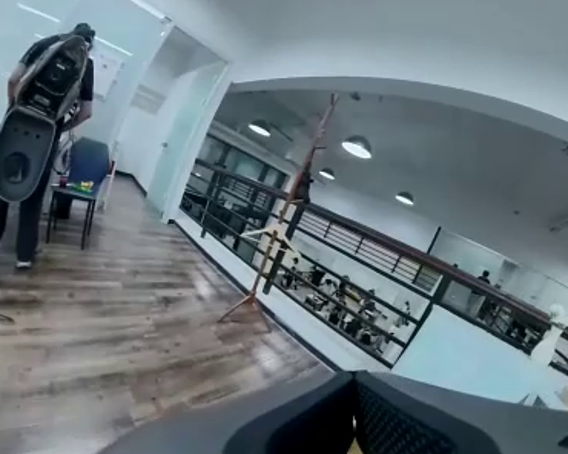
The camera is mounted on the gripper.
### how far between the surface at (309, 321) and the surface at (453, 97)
2.06 m

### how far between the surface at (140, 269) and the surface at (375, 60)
2.55 m

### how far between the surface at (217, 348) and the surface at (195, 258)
1.34 m

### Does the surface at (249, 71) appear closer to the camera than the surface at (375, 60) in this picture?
nope

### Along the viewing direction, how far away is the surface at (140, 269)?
1.81 m

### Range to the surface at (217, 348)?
1.26 m

